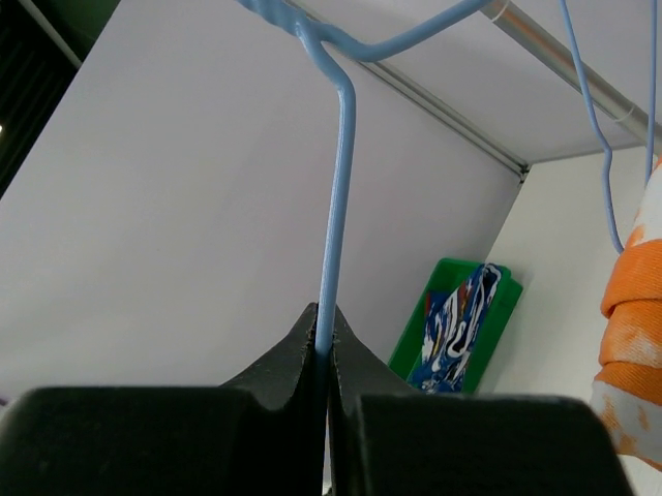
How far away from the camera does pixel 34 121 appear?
8.473 ft

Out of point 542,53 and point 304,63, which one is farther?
point 304,63

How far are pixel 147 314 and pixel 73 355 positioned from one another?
0.16 meters

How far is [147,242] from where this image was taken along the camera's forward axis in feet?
2.65

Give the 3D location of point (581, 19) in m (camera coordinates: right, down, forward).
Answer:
(0.347, -0.321, 0.553)

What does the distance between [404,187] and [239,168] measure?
0.38 metres

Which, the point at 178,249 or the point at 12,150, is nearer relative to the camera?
the point at 178,249

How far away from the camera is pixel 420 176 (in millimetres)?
951

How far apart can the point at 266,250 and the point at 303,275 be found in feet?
0.32

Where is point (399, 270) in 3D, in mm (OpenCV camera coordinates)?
(162, 44, 957)

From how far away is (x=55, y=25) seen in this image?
224.2 cm

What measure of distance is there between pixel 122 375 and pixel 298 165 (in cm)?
56.5

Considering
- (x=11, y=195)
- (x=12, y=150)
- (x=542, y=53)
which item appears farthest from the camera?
(x=12, y=150)

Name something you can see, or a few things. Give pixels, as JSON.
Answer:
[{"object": "light blue hanger", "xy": [333, 207]}]

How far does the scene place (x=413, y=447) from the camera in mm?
31

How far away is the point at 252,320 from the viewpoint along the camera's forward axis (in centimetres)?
87.5

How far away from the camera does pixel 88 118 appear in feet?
2.50

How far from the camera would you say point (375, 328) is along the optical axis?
0.95 metres
